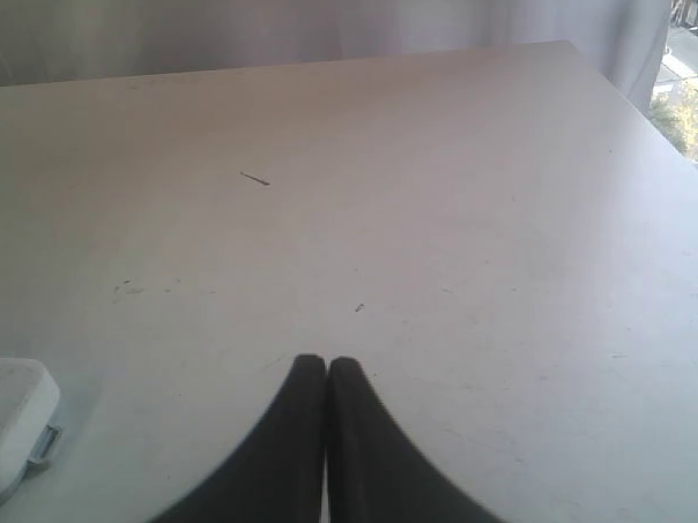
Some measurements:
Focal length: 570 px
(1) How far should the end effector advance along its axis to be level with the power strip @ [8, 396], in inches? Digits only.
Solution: 4.7
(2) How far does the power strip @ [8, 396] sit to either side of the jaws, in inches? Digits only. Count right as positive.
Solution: -5.6
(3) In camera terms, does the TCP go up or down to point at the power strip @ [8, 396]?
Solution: down
